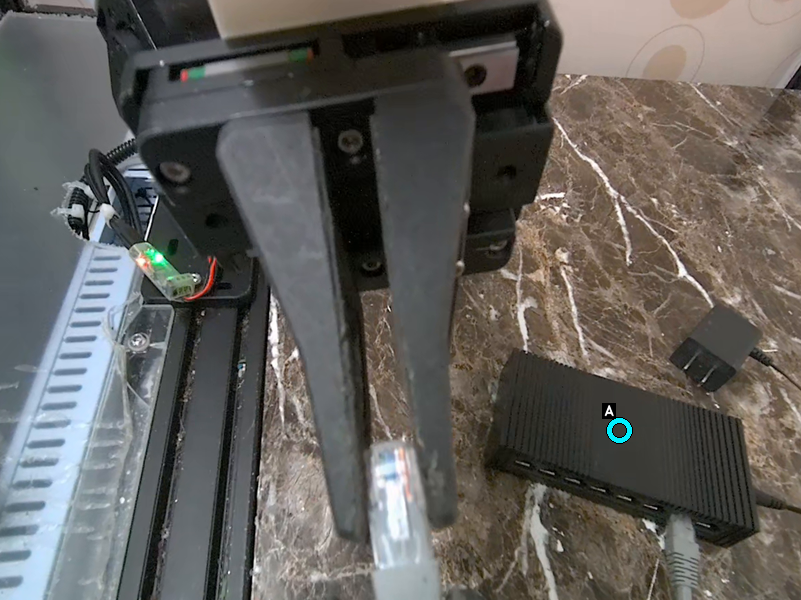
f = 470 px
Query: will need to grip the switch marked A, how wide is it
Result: Roughly 70 mm
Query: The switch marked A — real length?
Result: Roughly 146 mm
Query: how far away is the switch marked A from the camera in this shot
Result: Roughly 266 mm
